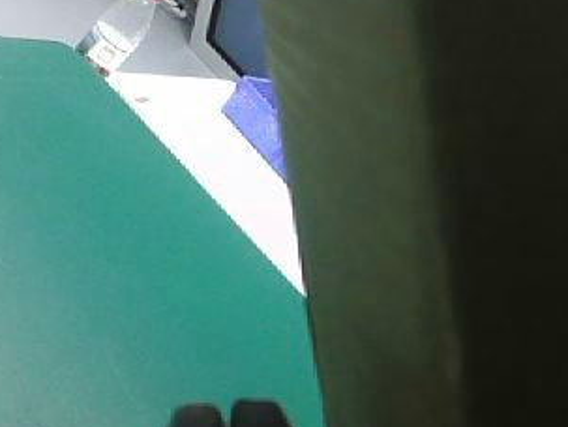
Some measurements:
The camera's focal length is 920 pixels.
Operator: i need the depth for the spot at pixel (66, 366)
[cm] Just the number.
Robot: 55.6
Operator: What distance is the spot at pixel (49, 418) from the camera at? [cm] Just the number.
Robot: 51.1
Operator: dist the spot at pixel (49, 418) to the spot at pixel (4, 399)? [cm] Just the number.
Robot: 2.9
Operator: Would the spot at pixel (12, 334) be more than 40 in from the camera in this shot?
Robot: No.
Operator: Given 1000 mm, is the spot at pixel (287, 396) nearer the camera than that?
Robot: Yes.
